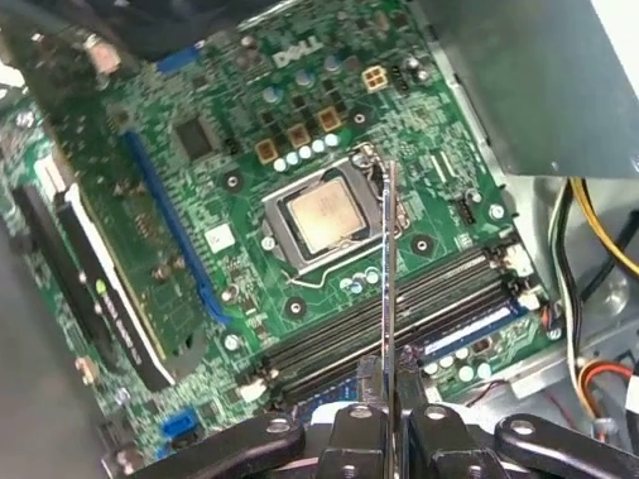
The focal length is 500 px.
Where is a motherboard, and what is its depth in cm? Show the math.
Location: (188, 200)
Endpoints: (28, 260), (482, 160)
Size in pixels = sqrt((482 - 28)**2 + (260 - 160)**2) = 465 px
Real size ~ 24.9 cm
Depth = focal length * real size / size in pixels = 500 * 24.9 / 465 = 26.8 cm
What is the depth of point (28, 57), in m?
0.204
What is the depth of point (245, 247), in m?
0.268
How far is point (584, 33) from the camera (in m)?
0.135
